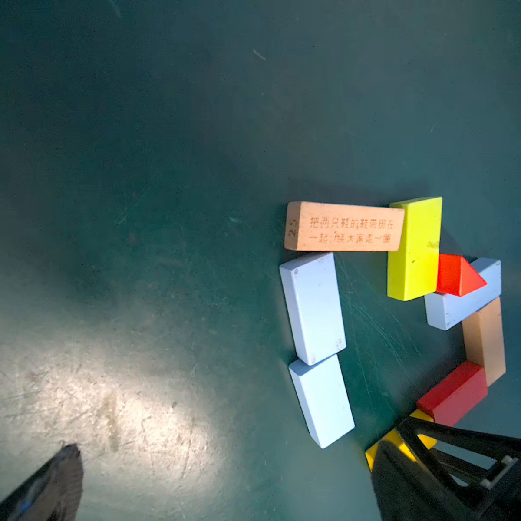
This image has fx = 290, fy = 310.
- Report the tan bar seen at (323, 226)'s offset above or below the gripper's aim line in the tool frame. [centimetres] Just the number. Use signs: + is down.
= -3.4
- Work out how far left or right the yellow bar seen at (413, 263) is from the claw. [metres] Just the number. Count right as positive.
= +0.118
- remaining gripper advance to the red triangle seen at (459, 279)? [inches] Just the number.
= 4.0
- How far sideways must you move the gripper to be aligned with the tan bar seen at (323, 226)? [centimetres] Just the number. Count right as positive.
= +5.2
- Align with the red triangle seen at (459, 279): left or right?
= right
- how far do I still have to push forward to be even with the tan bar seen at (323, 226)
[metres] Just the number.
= 0.091
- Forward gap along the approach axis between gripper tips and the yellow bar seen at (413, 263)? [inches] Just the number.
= 4.2
